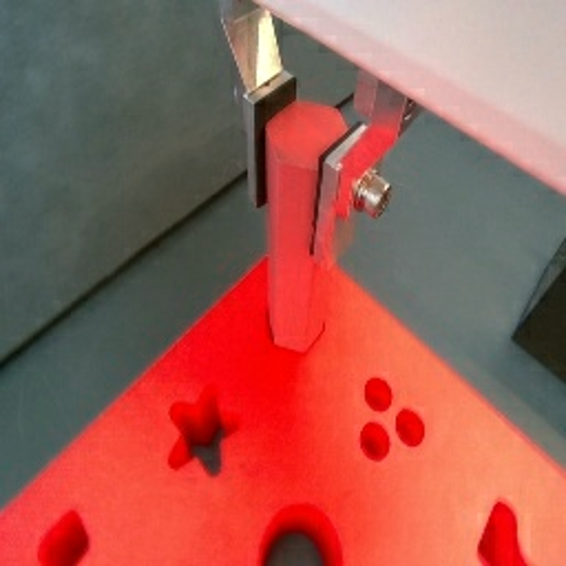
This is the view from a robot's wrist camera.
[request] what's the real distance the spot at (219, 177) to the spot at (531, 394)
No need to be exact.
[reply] 11 in
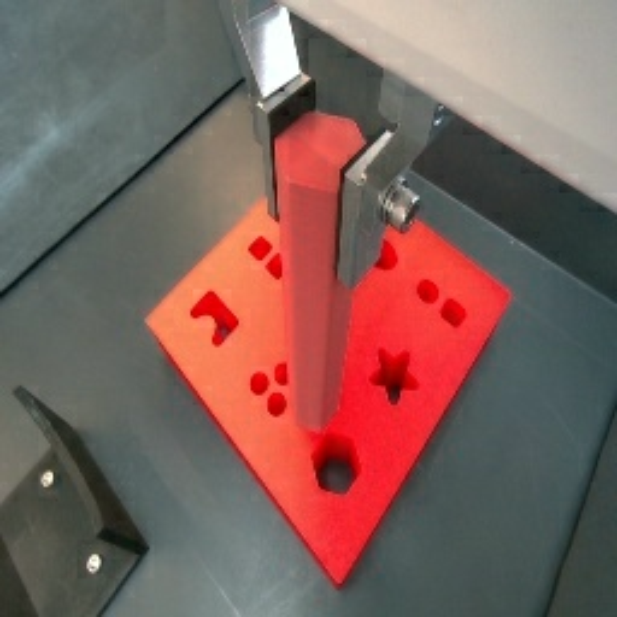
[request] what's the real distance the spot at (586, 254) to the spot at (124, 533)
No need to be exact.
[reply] 18 in
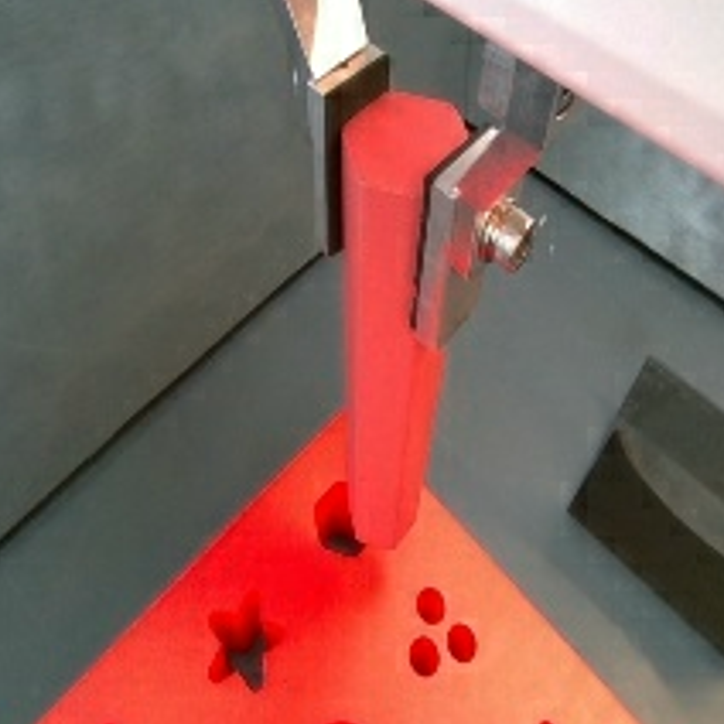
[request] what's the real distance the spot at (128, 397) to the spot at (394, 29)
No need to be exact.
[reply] 13 in
